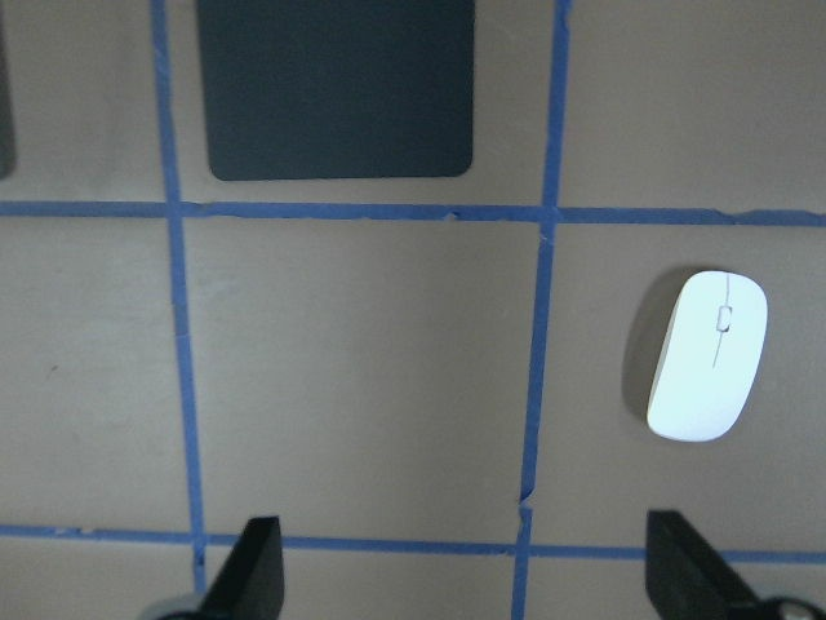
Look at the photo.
(1) how long is the thing, the mouse @ (713,348)
Solution: 0.112 m
(2) Could you tell me the width of the mouse @ (713,348)?
Solution: 0.061 m
(3) please estimate depth for the mouse @ (713,348)
Solution: 0.370 m
